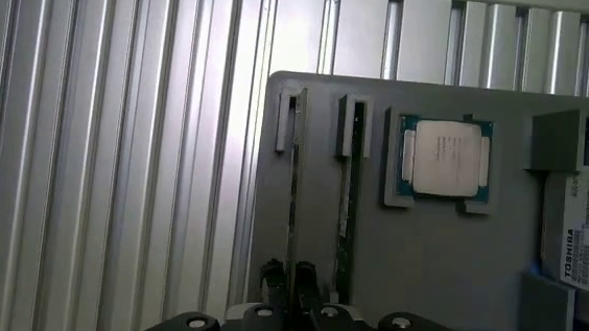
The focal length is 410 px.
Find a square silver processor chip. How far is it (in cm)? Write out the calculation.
Position in the image: (444, 149)
Edges: (404, 156), (484, 160)
Apparent size = √((484 − 404)² + (160 − 156)²) = 80 px
Actual size ≈ 4.5 cm
Depth = focal length × actual size / apparent size = 410 × 4.5 / 80 = 23.1 cm
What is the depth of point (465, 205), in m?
0.23
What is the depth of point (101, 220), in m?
0.26
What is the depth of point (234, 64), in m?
0.26
